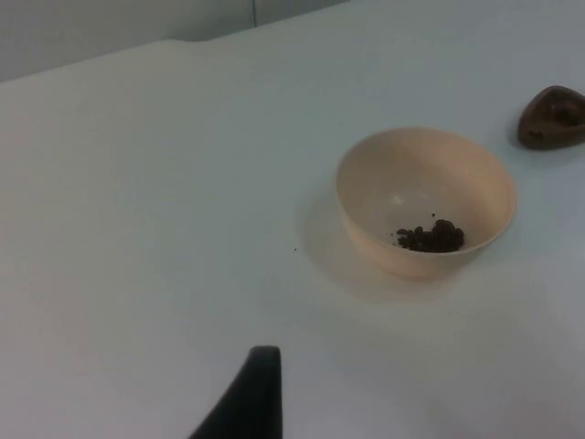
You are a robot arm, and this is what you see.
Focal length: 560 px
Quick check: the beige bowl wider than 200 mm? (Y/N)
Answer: N
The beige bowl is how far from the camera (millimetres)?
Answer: 529 mm
